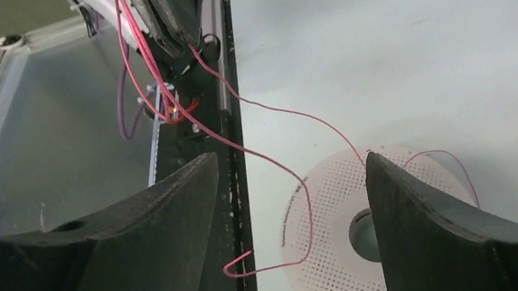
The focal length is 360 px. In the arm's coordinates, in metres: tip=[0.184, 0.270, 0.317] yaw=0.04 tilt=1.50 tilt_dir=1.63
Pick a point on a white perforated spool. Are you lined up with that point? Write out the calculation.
White perforated spool: at (340, 286)
Going straight down, the gripper lands at: (345, 276)
Offset right in the picture: about -0.005 m
Offset up in the picture: about -0.009 m
Picture right, in the arm's axes = (cos(yaw), sin(yaw)) = (cos(0.04), sin(0.04)) = (0.999, 0.040)
Picture up, in the arm's axes = (-sin(yaw), cos(yaw)) = (-0.040, 0.999)
Move = offset right * picture right + offset up * picture up = -0.005 * (0.999, 0.040) + (-0.009) * (-0.040, 0.999) = (-0.005, -0.009) m
Goal = tip + move = (0.184, 0.270) + (-0.005, -0.009) = (0.179, 0.261) m
Distance to move = sqrt((-0.005)^2 + (-0.009)^2) = 0.010 m
Lined up (within 0.02 m)? 0.010 < 0.02, so yes
